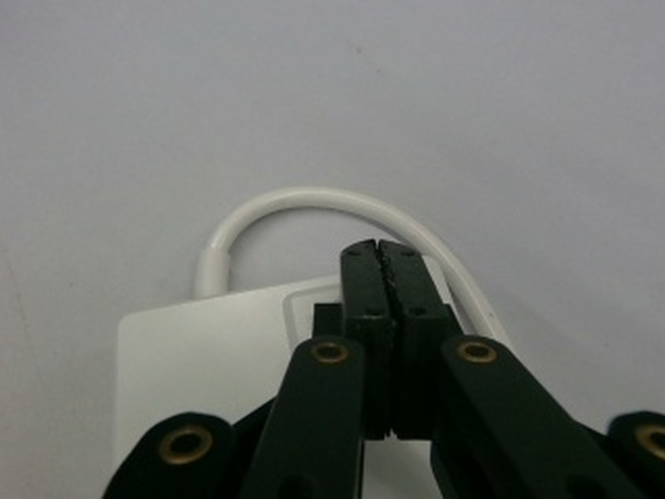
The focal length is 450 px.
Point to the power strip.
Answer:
(198, 364)

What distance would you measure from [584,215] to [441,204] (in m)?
0.050

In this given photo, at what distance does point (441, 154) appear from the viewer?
16.8 cm

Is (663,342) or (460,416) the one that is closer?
(460,416)

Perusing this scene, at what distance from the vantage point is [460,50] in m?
0.195

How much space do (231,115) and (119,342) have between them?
10.1cm

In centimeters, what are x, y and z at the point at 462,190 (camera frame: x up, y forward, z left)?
(2.1, 16.0, -4.6)

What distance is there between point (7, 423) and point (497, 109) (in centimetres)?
19.4

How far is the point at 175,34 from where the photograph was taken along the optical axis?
0.201 meters

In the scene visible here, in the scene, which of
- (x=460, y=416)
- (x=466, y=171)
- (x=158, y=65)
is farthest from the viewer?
(x=158, y=65)

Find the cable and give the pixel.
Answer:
(314, 204)

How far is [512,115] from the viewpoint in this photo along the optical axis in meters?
0.177

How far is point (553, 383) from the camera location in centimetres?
12.8

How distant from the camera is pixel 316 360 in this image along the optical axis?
7.0 cm

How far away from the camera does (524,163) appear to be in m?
0.166

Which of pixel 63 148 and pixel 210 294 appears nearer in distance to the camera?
pixel 210 294

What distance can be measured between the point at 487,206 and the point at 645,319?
59 millimetres

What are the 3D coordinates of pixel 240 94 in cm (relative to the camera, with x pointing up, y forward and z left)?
(6.3, 18.3, 3.7)

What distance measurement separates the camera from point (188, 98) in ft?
0.597
